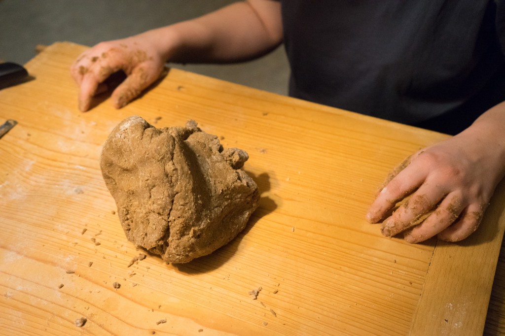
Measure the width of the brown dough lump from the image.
17.0 cm.

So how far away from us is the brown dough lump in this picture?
63.6 cm.

